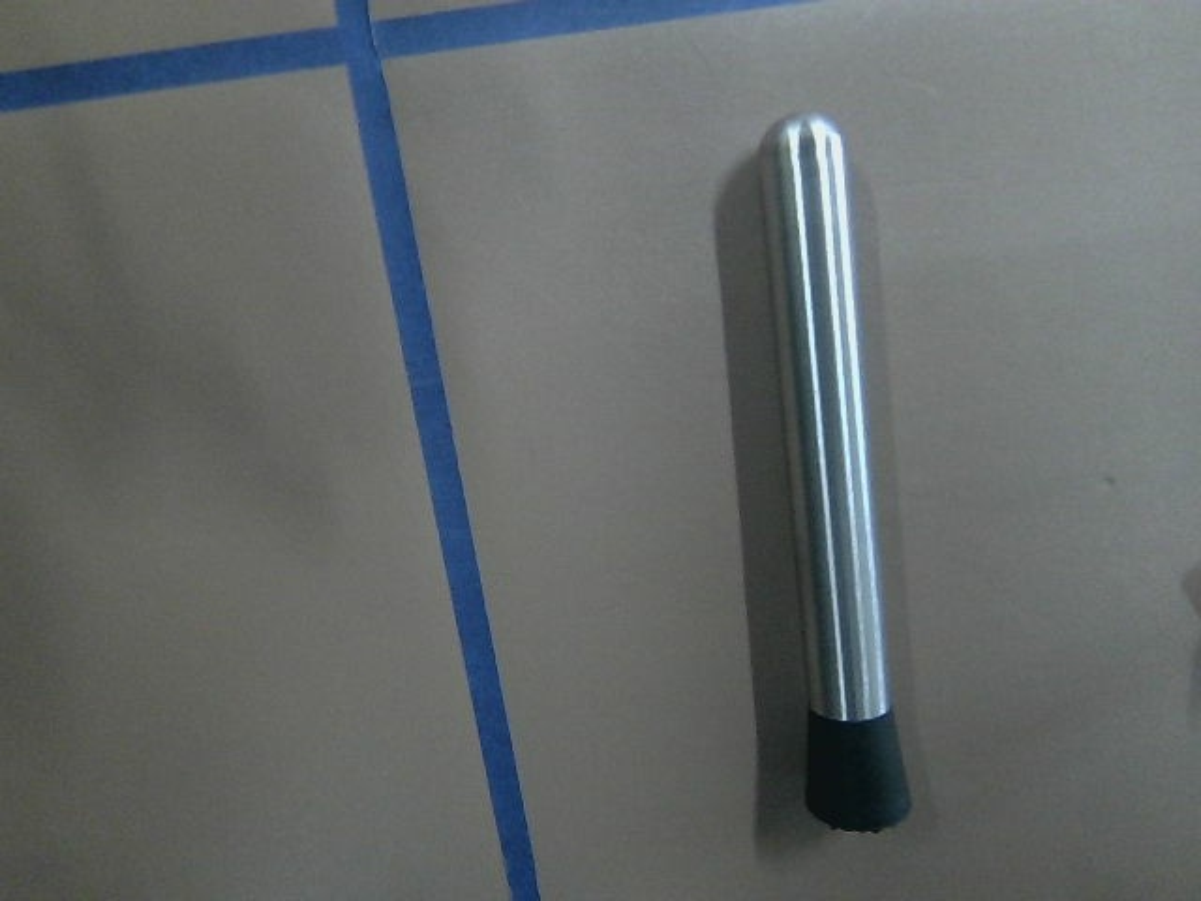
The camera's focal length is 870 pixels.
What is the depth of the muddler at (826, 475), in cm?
25.3
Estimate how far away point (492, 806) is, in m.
0.279
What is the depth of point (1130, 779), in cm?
29.8
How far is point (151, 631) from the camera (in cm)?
25.9
